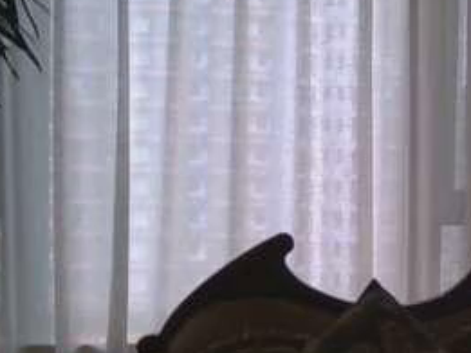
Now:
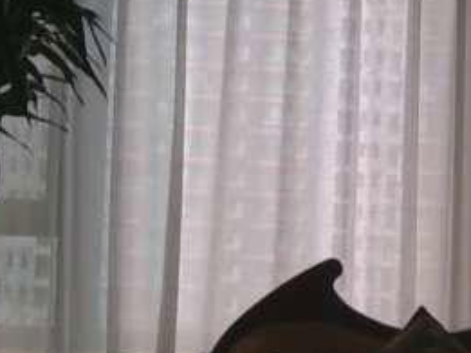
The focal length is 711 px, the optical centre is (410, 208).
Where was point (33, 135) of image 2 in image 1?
out of view
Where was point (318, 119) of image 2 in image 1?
[269, 92]
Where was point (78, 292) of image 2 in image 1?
[24, 275]
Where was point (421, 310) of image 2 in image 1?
[374, 283]
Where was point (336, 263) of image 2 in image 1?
[287, 238]
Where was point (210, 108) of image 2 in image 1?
[156, 82]
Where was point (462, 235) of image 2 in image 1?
[419, 207]
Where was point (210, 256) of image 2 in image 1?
[161, 235]
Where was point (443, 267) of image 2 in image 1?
[400, 240]
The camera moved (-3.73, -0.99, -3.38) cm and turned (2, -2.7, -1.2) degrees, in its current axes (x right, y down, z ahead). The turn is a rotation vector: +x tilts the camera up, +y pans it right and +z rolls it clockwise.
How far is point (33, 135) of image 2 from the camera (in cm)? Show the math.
Match in image 1: out of view, so can't triangulate
Estimated depth ≈ 234.3 cm
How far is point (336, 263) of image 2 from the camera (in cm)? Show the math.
Match in image 1: (287, 238)
Lens distortion: small
With the camera's turn undone = (287, 238) rotated by (-2, 2.7, 1.2) degrees = (320, 260)
Disparity in x = 320 - 336 = -16 px
Pixels from centre = 320 - 410 = -90 px
Depth = (focal length * move right - pixels from centre * move ahead) / disparity = (711 * (-3.73) - (-90) * (-3.38)) / (-16) = (-2652.03 - 304.2) / (-16) = -2956.23 / (-16) = 184.8 cm
